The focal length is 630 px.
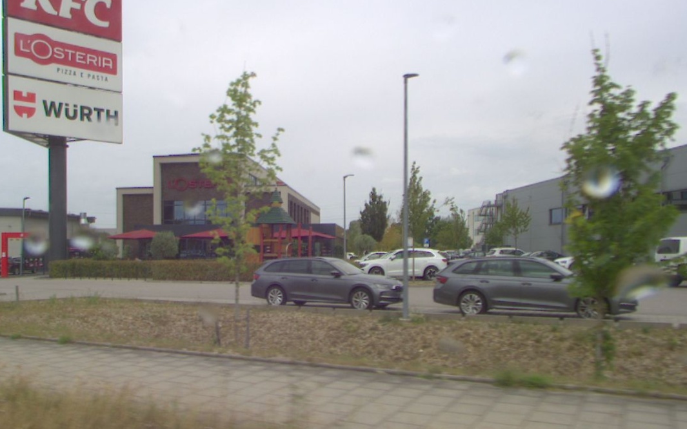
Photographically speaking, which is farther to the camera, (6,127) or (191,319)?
(6,127)

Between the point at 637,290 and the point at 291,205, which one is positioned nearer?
the point at 637,290

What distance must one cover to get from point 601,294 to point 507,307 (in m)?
5.34

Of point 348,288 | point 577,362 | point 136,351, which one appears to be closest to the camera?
point 136,351

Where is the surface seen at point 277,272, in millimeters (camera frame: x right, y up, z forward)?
(-1973, -1673, 18748)

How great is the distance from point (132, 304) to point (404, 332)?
9.27 metres

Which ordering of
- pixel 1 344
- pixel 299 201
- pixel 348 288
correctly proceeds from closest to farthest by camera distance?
pixel 1 344, pixel 348 288, pixel 299 201

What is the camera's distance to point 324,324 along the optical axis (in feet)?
53.7

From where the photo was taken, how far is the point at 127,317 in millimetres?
16327

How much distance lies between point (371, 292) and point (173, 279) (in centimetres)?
2098

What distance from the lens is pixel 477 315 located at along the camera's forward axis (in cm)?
1624

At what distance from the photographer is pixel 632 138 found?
10.6 m

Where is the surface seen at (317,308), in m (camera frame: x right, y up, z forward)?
(-0.78, -2.57, 17.80)

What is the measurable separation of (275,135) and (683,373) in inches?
353

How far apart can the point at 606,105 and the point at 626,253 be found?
2457mm

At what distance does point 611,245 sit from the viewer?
10555 mm

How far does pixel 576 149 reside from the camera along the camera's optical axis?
10362mm

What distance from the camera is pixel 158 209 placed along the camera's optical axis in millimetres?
52722

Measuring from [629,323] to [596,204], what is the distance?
15.3ft

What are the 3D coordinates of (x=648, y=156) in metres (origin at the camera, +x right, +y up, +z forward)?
(4.52, 0.81, 10.33)

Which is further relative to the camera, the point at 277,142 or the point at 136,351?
the point at 277,142

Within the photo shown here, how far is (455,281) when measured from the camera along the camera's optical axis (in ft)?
53.9

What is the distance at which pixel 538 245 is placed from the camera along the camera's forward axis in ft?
179
